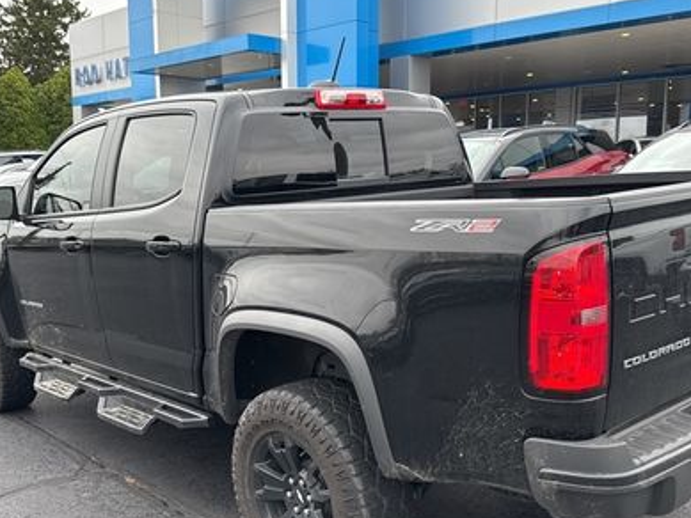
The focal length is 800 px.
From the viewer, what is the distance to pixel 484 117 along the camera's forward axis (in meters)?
29.7

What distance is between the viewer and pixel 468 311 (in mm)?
2443

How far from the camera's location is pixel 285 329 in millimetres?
2981

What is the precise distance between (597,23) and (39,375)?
46.8ft

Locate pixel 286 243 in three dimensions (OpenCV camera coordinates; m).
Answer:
(-0.22, -0.05, 3.07)

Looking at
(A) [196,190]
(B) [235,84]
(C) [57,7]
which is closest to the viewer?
(A) [196,190]

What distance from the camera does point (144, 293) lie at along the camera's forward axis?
12.5ft

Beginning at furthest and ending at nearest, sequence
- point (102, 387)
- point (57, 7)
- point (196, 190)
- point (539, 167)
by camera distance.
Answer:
point (57, 7), point (539, 167), point (102, 387), point (196, 190)

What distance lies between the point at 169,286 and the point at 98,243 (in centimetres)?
67

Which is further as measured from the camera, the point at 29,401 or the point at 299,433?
the point at 29,401

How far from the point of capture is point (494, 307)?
7.80ft

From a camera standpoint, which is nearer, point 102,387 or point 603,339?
point 603,339

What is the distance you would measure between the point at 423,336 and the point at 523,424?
0.43 m

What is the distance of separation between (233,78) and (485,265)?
23322 mm

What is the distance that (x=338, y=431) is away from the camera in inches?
112

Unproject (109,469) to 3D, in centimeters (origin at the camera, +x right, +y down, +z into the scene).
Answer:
(-132, 118, 449)

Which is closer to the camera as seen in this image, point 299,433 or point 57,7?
point 299,433

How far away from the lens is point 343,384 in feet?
10.3

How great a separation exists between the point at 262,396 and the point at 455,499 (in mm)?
1382

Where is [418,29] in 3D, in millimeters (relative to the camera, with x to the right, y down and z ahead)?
(1787, -5568, 19871)

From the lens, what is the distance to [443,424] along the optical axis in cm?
254

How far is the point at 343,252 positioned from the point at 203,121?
117 centimetres

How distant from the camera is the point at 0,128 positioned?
38398mm
